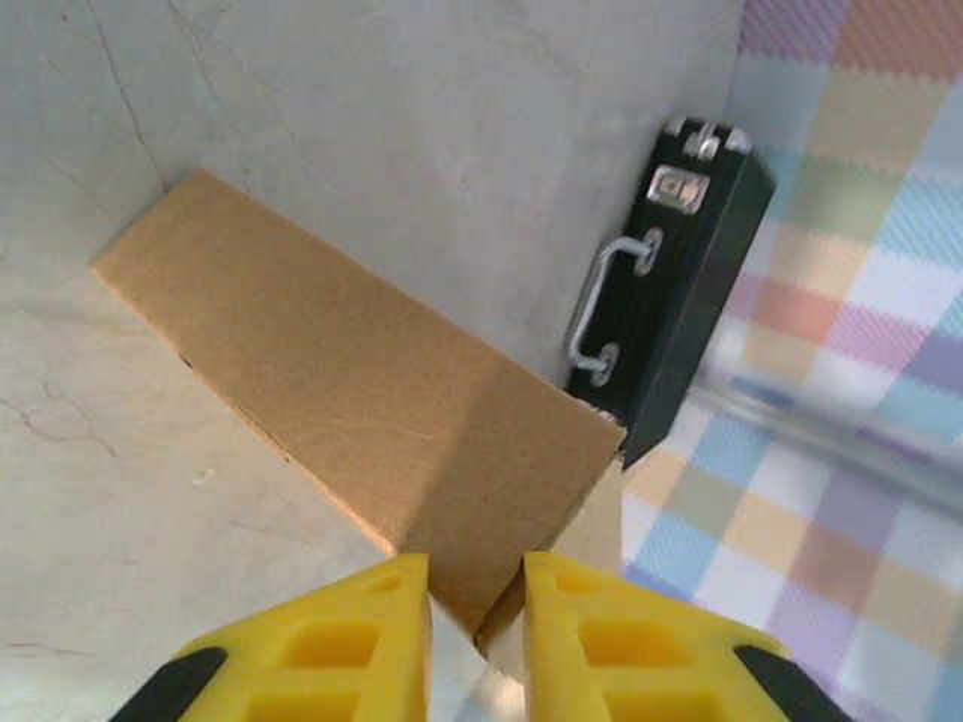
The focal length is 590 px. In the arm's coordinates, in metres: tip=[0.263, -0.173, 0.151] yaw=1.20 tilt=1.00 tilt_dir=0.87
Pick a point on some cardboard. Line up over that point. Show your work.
Cardboard: at (459, 458)
Spot straight below the gripper: (465, 578)
Gap right in the image ≈ 0.015 m
Gap up in the image ≈ 0.008 m
Image right, in the arm's axes = (cos(yaw), sin(yaw)) = (cos(1.20), sin(1.20)) = (0.362, 0.932)
Image up, in the arm's axes = (-sin(yaw), cos(yaw)) = (-0.932, 0.362)
Move = gap right * image right + gap up * image up = 0.015 * (0.362, 0.932) + 0.008 * (-0.932, 0.362) = (-0.002, 0.017) m
Target = tip + move = (0.263, -0.173) + (-0.002, 0.017) = (0.261, -0.156) m
Distance to move = sqrt((-0.002)^2 + 0.017^2) = 0.017 m
Already lined up (within 0.02 m)? 0.017 < 0.02, so yes
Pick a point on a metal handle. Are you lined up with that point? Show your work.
Metal handle: at (643, 248)
Spot straight below the gripper: (465, 578)
Gap right in the image ≈ 0.353 m
Gap up in the image ≈ -0.145 m (as if seen from straight overhead; perspective puts the point's pixel above the landing spot)
Image right, in the arm's axes = (cos(yaw), sin(yaw)) = (cos(1.20), sin(1.20)) = (0.362, 0.932)
Image up, in the arm's axes = (-sin(yaw), cos(yaw)) = (-0.932, 0.362)
Move = gap right * image right + gap up * image up = 0.353 * (0.362, 0.932) + (-0.145) * (-0.932, 0.362) = (0.263, 0.277) m
Target = tip + move = (0.263, -0.173) + (0.263, 0.277) = (0.526, 0.104) m
Distance to move = sqrt(0.263^2 + 0.277^2) = 0.382 m
Lined up (within 0.02 m)? 0.382 >= 0.02, so no
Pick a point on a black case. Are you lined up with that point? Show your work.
Black case: at (664, 279)
Spot straight below the gripper: (465, 578)
Gap right in the image ≈ 0.354 m
Gap up in the image ≈ -0.165 m (as if seen from straight overhead; perspective puts the point's pixel above the landing spot)
Image right, in the arm's axes = (cos(yaw), sin(yaw)) = (cos(1.20), sin(1.20)) = (0.362, 0.932)
Image up, in the arm's axes = (-sin(yaw), cos(yaw)) = (-0.932, 0.362)
Move = gap right * image right + gap up * image up = 0.354 * (0.362, 0.932) + (-0.165) * (-0.932, 0.362) = (0.282, 0.270) m
Target = tip + move = (0.263, -0.173) + (0.282, 0.270) = (0.545, 0.097) m
Distance to move = sqrt(0.282^2 + 0.270^2) = 0.390 m
Lined up (within 0.02 m)? 0.390 >= 0.02, so no
